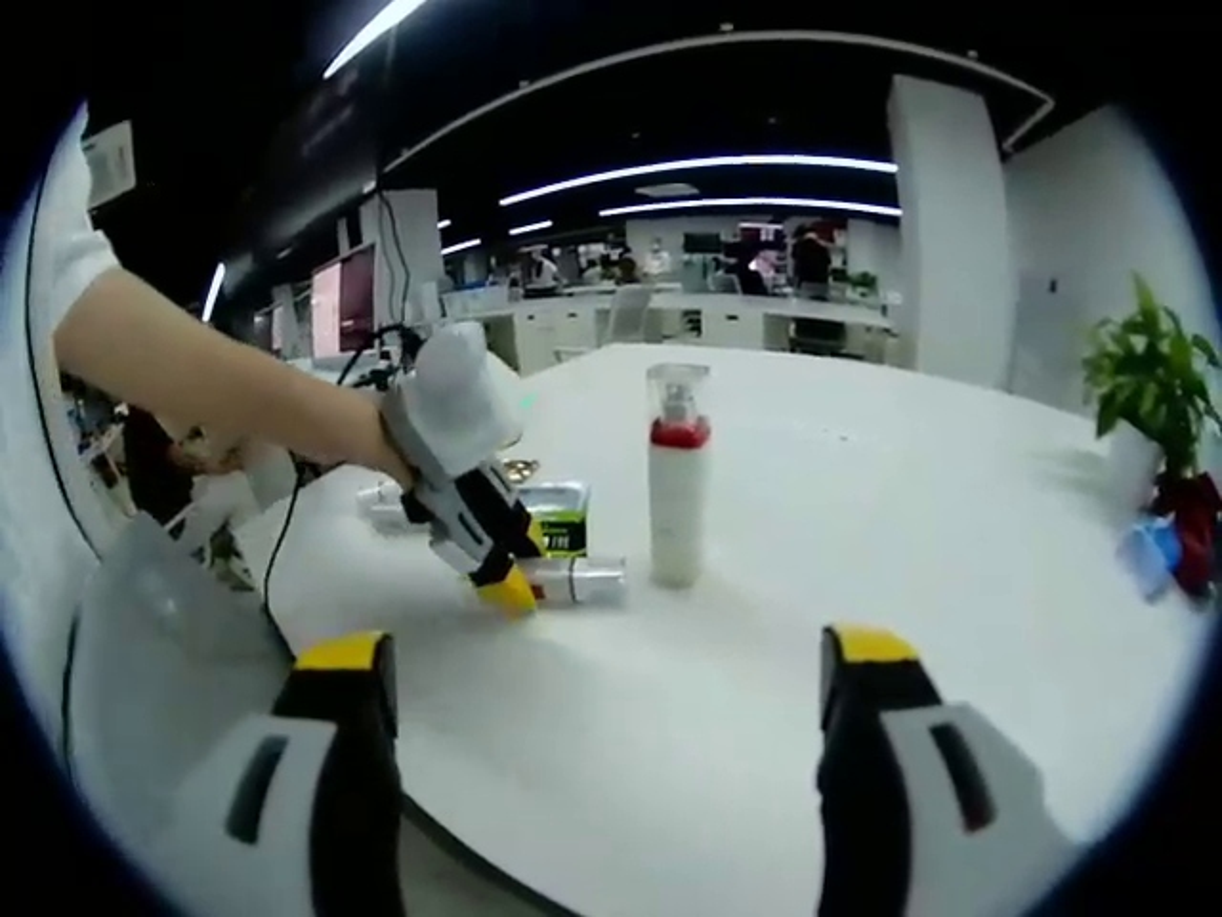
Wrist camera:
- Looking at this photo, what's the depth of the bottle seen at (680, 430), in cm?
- About 25.2 centimetres.
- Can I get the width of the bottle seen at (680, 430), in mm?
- Around 38 millimetres across.
